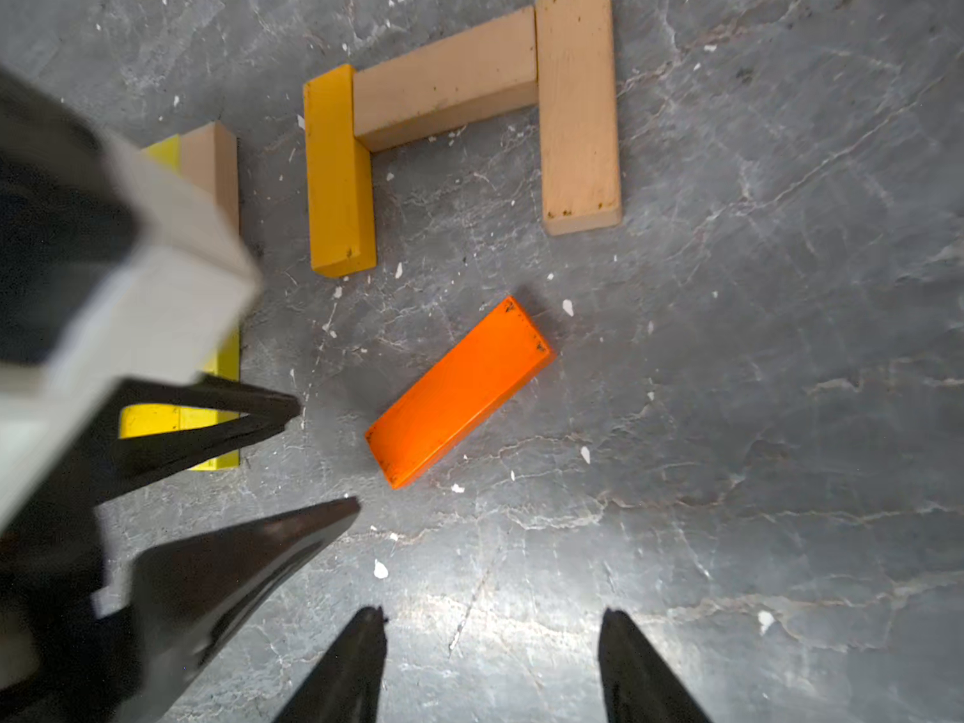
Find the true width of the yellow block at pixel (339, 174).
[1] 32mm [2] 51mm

[1]

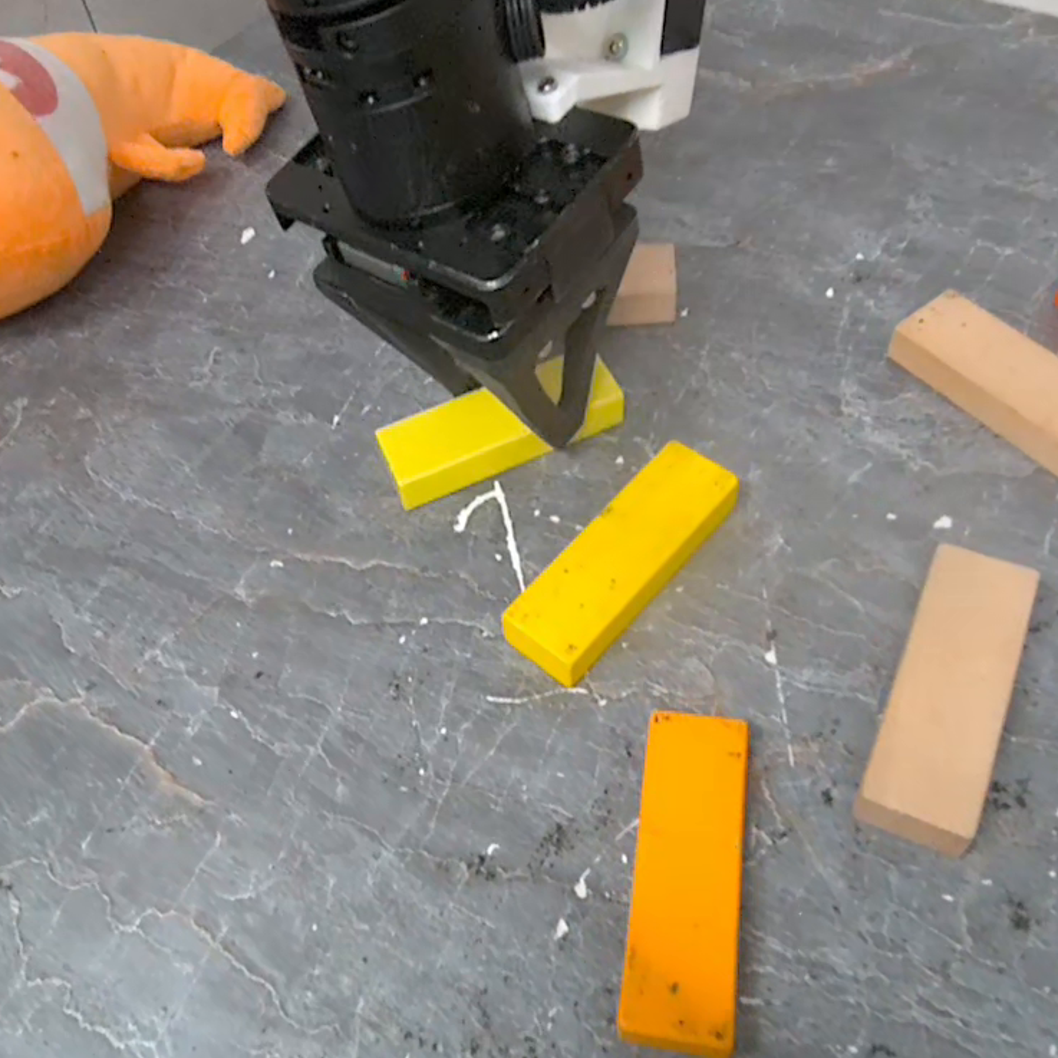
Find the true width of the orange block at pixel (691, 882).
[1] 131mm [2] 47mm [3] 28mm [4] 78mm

[3]

